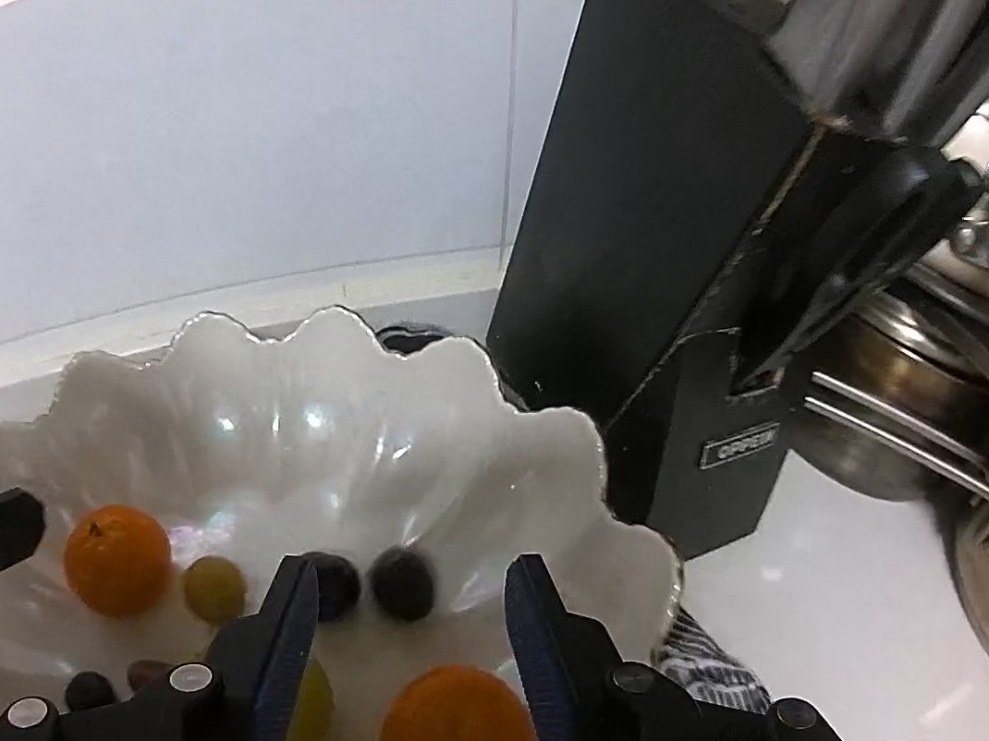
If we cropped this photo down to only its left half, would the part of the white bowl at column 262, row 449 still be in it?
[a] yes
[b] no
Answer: a
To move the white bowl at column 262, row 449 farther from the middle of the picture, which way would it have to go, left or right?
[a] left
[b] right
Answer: a
